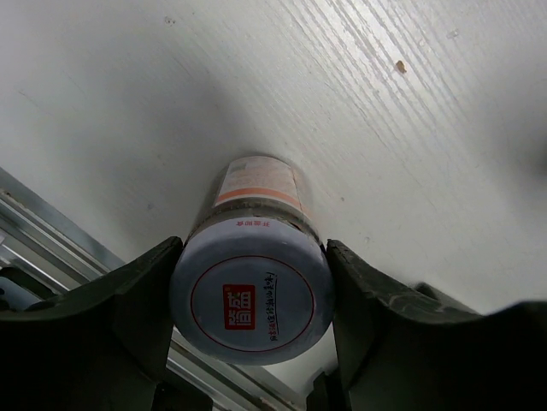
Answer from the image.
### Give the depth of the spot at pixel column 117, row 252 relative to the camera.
0.222 metres.

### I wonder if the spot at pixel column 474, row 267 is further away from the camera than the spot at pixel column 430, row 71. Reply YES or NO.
YES.

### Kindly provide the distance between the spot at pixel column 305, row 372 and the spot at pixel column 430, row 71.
0.233 metres.

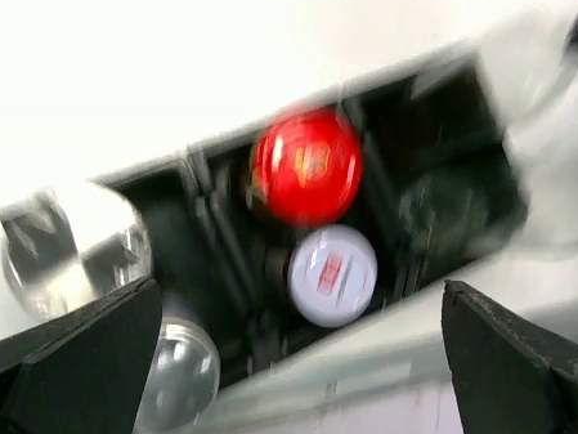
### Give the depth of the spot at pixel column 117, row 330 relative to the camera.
0.120 metres.

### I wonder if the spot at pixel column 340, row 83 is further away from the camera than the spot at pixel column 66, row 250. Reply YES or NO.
YES.

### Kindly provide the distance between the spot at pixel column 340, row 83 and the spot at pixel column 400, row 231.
0.159 metres.

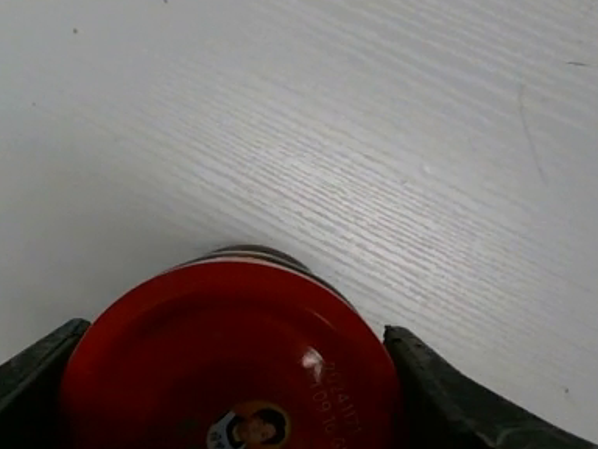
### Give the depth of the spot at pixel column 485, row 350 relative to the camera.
0.247 metres.

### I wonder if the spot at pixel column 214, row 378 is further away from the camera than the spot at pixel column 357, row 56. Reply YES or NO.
NO.

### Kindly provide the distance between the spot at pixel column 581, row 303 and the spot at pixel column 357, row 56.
0.133 metres.

